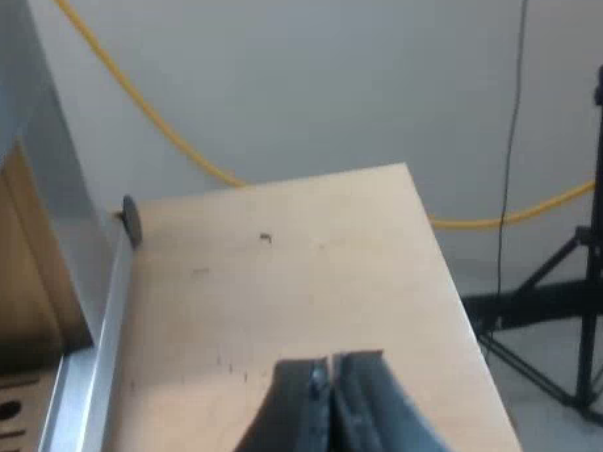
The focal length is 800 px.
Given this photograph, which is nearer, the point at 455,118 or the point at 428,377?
the point at 428,377

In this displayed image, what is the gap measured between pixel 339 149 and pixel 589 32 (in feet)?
1.51

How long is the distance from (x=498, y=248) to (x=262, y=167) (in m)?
0.50

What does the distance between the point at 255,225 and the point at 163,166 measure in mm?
633

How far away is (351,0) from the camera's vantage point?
4.172ft

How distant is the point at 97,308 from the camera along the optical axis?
0.62 metres

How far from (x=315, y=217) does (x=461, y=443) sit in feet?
1.04

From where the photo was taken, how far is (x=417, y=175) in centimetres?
146.7

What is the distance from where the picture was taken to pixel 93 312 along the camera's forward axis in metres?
0.61

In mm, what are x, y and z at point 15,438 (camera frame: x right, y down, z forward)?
(-184, 137, 525)

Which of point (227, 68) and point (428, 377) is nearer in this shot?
point (428, 377)

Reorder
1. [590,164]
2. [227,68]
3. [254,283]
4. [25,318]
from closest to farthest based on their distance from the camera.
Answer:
[25,318] → [254,283] → [227,68] → [590,164]

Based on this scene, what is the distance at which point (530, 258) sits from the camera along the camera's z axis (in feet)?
5.20

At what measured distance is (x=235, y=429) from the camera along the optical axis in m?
0.58

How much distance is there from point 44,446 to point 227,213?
0.36 m

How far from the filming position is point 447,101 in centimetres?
139.0

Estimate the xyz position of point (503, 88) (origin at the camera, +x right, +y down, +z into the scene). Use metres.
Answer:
(0.350, -0.238, 1.387)

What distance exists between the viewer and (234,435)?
0.58 meters

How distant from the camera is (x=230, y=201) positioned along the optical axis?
2.785ft

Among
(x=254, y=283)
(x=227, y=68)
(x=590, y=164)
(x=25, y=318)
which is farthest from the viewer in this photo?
(x=590, y=164)

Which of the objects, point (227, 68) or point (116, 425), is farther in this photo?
point (227, 68)

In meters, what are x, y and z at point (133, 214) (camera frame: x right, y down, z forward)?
(-0.163, -0.011, 0.785)

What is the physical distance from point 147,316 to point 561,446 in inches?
39.73
